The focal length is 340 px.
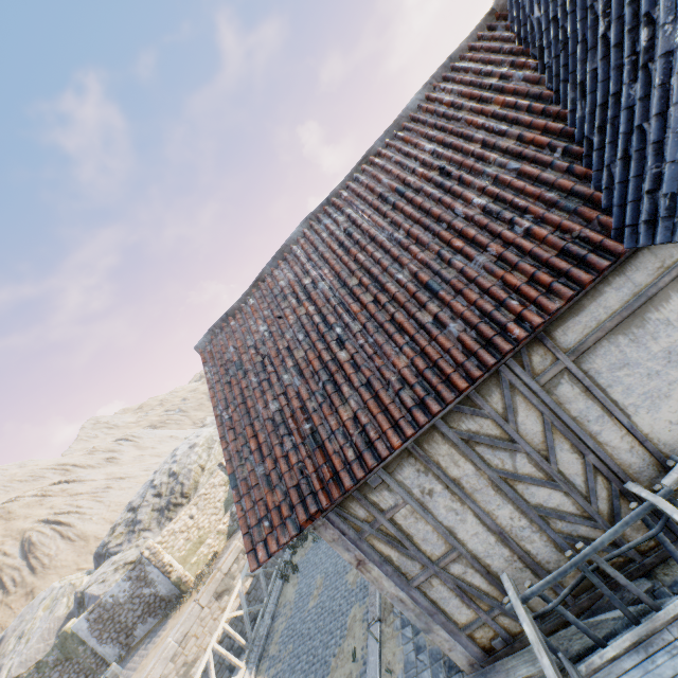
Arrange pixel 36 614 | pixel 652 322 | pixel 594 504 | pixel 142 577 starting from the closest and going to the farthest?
1. pixel 652 322
2. pixel 594 504
3. pixel 142 577
4. pixel 36 614

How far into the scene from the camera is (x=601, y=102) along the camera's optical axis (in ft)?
10.7

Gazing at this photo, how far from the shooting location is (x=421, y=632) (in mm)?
5328

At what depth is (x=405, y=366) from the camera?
3.96 m

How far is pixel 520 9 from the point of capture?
460 centimetres

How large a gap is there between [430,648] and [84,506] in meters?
62.4

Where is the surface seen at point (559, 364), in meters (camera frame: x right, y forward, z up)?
(2.24, 3.44, -0.26)

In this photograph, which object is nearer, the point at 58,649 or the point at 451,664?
the point at 451,664

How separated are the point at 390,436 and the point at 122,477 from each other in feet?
234

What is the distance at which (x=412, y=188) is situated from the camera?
502cm

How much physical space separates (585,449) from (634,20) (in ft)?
12.7

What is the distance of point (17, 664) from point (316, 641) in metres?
25.8

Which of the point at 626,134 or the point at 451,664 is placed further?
the point at 451,664

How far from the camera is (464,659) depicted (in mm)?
4238

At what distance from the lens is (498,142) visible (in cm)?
434

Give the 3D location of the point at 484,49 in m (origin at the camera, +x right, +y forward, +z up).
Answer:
(2.22, 5.18, 4.42)

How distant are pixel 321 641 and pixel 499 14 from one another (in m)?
11.7

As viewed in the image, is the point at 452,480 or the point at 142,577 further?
the point at 142,577

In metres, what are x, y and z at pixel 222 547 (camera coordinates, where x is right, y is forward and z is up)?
(-6.44, 18.83, -11.56)

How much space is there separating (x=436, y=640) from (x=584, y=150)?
5925 mm

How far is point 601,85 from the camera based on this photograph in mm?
3242

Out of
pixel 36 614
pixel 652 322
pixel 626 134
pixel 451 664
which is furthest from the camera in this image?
pixel 36 614

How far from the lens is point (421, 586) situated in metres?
4.14
